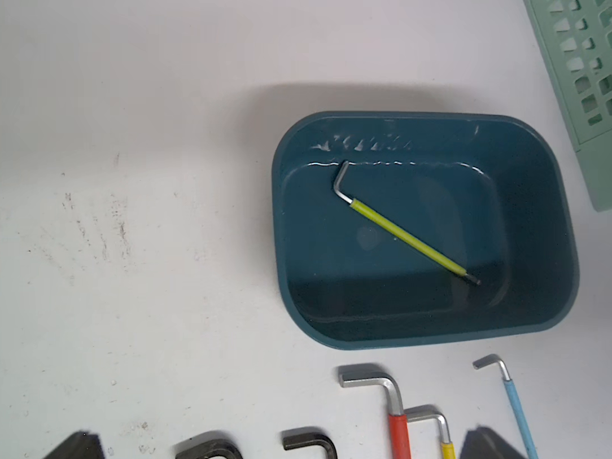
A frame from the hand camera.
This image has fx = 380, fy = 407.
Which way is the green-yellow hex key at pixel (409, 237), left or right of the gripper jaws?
Right
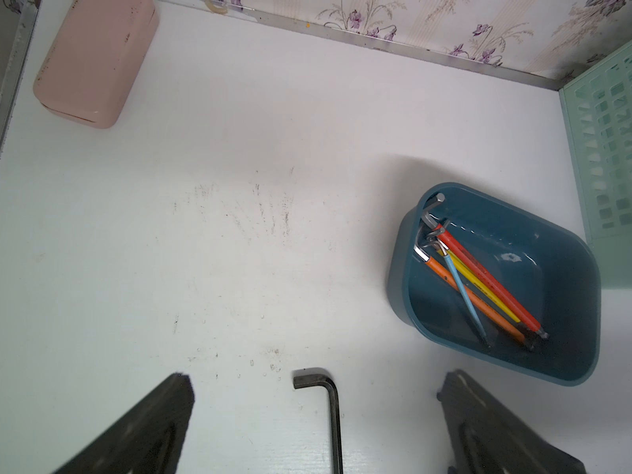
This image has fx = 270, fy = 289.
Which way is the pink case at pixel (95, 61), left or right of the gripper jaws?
Left
